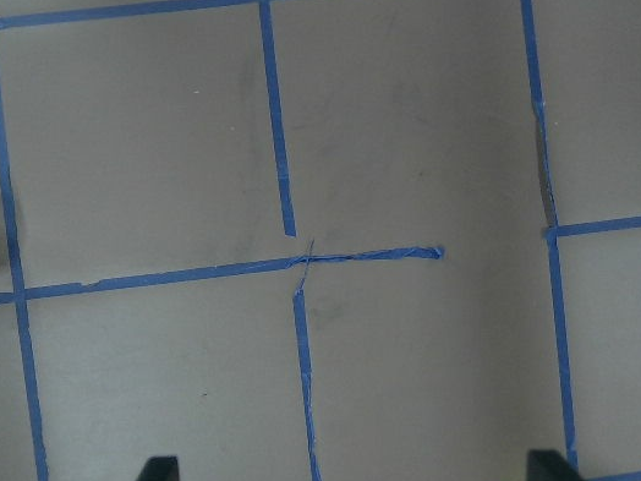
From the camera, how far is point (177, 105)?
50.5cm

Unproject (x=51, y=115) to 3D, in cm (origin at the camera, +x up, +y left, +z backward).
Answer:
(11.0, 23.6, -49.7)

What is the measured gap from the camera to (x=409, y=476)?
0.521 m

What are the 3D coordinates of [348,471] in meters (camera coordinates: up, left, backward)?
(-0.213, -0.025, -0.517)

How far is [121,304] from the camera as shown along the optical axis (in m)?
0.502

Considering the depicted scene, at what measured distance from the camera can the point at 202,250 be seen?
19.95 inches

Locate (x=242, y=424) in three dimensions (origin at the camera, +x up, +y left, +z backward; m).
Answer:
(-0.167, 0.071, -0.510)

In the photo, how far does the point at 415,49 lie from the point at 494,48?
0.073 m

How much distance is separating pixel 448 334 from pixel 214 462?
243 mm

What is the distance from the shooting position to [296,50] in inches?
20.17

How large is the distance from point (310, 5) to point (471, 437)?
16.52 inches

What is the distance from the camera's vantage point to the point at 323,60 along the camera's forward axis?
1.687 ft

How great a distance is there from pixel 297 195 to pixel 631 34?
1.116ft

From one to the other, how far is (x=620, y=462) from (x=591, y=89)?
349mm

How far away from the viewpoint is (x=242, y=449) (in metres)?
0.510

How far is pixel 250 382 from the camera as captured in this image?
0.510 meters

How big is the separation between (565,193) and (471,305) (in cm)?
13.4

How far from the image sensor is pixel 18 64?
0.495 meters
